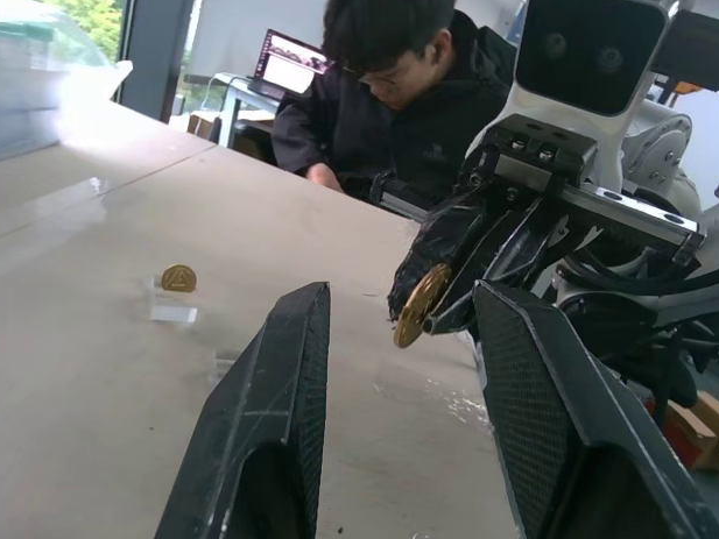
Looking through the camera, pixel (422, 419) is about 30.6 cm away.
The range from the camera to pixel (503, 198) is 17.1 cm.
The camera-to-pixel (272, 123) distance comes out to 113.4 cm.
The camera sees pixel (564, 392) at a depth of 6.2 cm.
